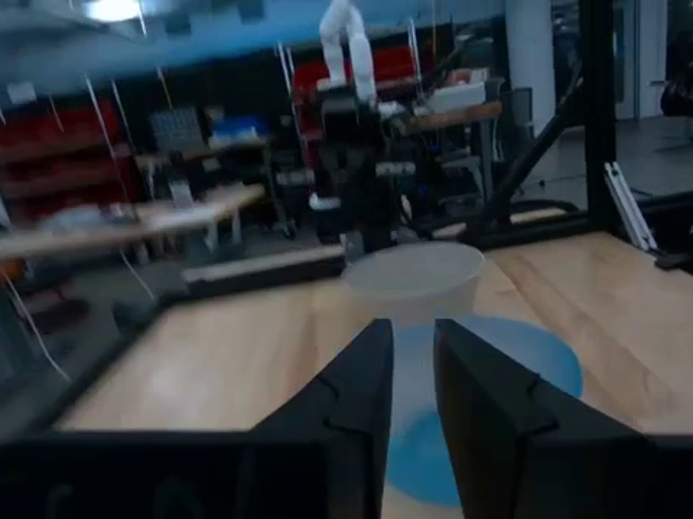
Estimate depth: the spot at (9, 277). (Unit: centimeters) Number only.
347.4

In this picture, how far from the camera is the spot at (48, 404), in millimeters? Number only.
528

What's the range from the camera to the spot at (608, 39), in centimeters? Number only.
63.1

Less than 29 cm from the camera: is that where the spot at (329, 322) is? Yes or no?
No.

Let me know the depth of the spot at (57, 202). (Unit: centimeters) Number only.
504.3

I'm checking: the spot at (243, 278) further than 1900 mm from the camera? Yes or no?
No.

